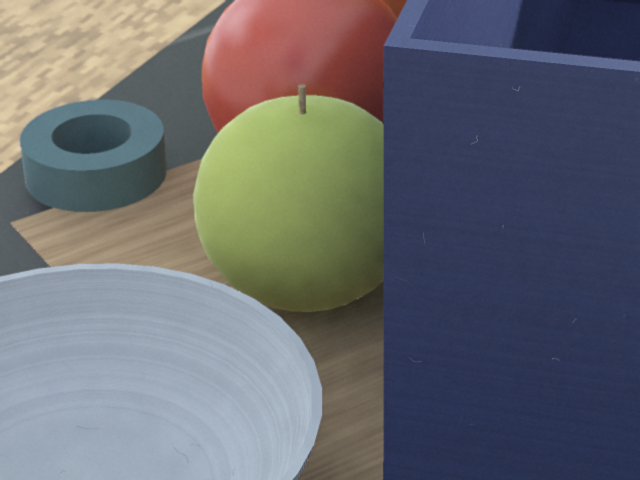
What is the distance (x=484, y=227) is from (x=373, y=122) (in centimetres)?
16.8

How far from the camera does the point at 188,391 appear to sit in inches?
21.12

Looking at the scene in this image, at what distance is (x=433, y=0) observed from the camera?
414 millimetres

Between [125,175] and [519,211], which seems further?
[125,175]

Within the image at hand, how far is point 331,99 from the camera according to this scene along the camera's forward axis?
1.886 feet

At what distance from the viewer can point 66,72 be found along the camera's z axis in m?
2.810

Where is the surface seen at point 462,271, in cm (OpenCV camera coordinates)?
(3.6, 0.8, 41.6)

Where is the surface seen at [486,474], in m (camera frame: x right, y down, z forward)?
(0.045, 0.064, 0.450)

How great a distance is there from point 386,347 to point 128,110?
0.893ft

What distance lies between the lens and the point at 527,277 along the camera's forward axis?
1.350 ft

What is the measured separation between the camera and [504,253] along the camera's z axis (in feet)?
1.343

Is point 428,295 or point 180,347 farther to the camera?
point 180,347

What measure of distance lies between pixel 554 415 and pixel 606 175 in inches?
2.93

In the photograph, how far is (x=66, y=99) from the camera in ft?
8.953

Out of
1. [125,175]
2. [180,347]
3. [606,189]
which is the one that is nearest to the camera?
[606,189]

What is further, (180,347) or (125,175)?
(125,175)

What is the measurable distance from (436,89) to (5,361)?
0.214 meters

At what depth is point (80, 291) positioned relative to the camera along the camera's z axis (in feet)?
1.803

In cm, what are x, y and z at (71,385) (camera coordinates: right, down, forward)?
(-8.1, 4.8, 54.3)

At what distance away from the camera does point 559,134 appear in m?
0.388

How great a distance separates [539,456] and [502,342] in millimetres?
38

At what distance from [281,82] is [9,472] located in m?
0.184

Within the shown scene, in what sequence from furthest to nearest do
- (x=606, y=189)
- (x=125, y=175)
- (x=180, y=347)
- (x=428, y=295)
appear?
1. (x=125, y=175)
2. (x=180, y=347)
3. (x=428, y=295)
4. (x=606, y=189)
